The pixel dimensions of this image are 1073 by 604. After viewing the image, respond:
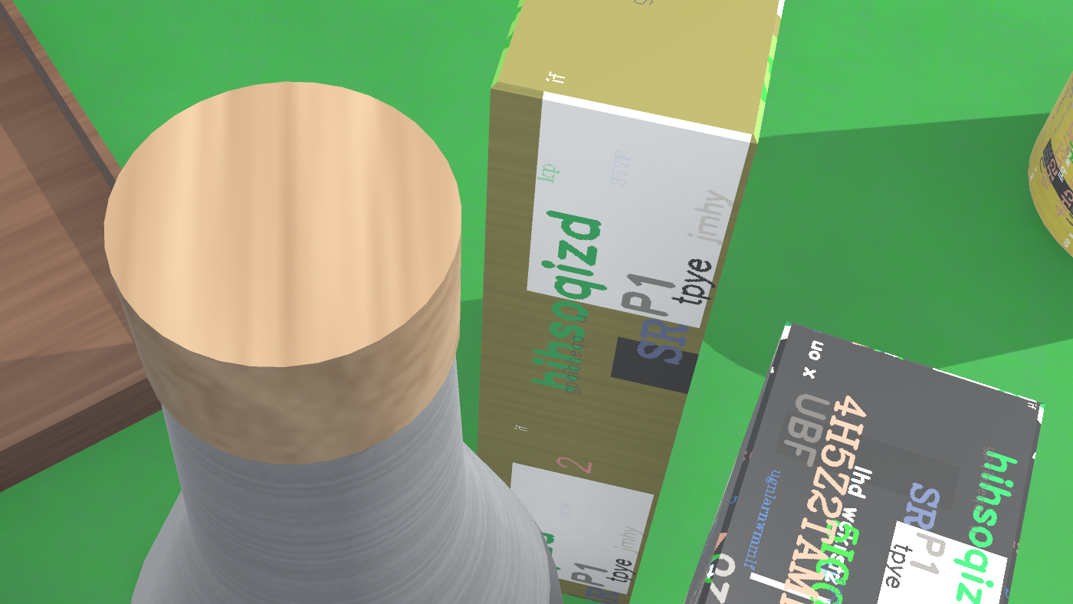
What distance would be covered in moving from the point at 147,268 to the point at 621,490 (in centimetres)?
19.0

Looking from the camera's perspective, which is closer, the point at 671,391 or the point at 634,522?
the point at 671,391

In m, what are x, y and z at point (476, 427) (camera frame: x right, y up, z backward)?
(-0.016, -0.032, -0.374)

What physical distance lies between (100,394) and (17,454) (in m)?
0.024

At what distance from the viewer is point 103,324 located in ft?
1.251

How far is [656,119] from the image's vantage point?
203mm

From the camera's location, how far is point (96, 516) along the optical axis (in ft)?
1.164

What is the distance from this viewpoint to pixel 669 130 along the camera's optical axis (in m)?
0.204

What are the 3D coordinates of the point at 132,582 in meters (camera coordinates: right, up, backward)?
(-0.097, -0.067, -0.346)

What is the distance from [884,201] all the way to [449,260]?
320 millimetres

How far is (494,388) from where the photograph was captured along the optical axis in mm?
275

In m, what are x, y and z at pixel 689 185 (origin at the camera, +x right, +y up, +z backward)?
(0.022, 0.017, -0.213)

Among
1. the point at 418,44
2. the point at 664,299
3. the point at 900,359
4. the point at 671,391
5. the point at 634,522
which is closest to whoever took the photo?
the point at 900,359

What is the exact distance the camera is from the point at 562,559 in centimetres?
33.3

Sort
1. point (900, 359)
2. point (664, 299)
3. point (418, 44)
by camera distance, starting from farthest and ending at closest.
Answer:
1. point (418, 44)
2. point (664, 299)
3. point (900, 359)

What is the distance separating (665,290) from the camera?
9.28 inches

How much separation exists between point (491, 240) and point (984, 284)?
0.712ft

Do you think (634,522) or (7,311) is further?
(7,311)

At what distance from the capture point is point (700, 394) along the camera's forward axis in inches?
15.06

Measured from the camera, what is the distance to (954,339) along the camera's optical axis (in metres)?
0.396

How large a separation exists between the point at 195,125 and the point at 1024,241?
33.4 centimetres

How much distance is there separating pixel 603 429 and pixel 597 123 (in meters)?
0.088
